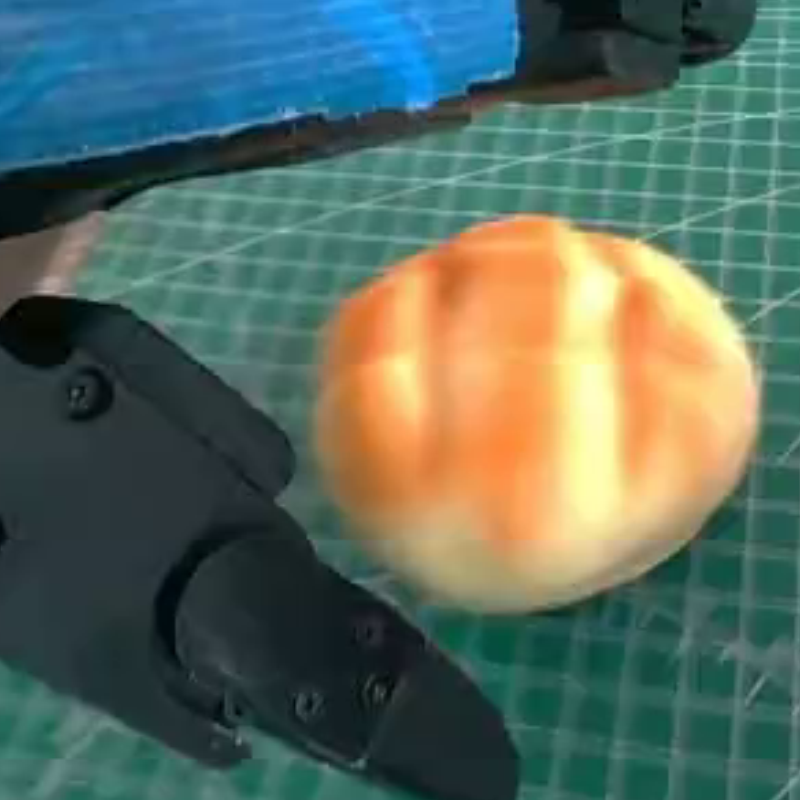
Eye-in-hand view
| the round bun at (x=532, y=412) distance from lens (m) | 0.167 |
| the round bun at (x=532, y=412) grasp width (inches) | 2.9 |
